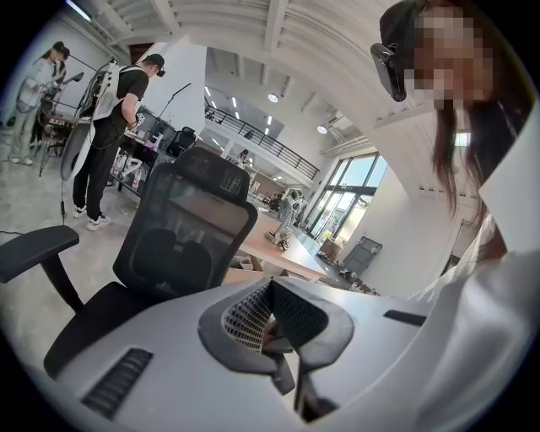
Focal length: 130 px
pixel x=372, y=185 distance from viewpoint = 3.81 metres
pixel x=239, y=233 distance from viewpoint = 0.58 metres
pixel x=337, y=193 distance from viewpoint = 5.52 metres
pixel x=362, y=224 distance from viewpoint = 3.25 metres
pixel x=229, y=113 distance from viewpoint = 6.04 metres
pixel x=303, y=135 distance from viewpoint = 6.31 metres
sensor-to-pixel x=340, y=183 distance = 5.59 metres
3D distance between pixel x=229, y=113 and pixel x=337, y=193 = 7.37 metres
